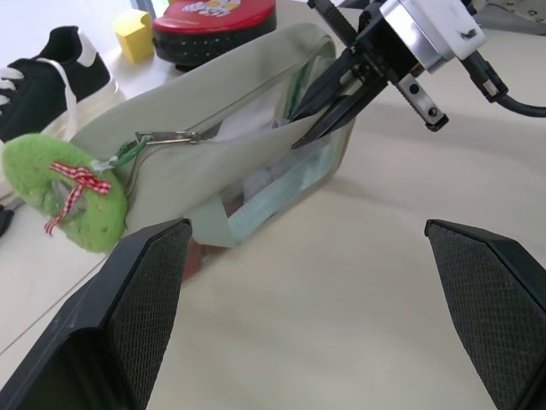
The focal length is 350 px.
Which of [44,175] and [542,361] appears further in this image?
[44,175]

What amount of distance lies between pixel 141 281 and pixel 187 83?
18.3 cm

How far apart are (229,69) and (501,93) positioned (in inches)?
6.32

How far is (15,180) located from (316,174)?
24.0 centimetres

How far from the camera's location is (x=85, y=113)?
44.2 centimetres

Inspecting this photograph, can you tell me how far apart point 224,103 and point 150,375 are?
0.613ft

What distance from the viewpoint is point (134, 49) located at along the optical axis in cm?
58.0

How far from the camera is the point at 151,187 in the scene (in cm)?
19.9

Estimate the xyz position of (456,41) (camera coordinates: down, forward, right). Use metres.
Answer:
(-0.077, 0.163, 0.086)

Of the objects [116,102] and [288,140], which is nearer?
[288,140]

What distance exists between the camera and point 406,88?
0.711 feet

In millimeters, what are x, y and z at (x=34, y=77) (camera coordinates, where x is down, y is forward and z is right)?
(-141, 388, -265)

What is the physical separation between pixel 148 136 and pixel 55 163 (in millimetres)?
49

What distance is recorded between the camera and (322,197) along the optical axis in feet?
1.165

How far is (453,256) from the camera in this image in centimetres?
8.7

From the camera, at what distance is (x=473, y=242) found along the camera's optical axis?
0.078m

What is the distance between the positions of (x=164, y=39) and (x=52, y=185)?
390 millimetres

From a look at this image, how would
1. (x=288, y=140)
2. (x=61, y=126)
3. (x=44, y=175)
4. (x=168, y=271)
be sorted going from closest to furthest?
1. (x=168, y=271)
2. (x=44, y=175)
3. (x=288, y=140)
4. (x=61, y=126)

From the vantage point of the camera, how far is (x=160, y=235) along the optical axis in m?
0.081

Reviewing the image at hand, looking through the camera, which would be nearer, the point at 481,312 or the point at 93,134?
the point at 481,312

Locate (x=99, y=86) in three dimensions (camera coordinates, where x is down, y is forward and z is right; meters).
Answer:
(-0.154, 0.456, -0.226)

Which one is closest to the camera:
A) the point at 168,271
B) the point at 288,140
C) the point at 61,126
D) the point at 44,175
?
the point at 168,271

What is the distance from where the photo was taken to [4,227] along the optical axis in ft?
1.168
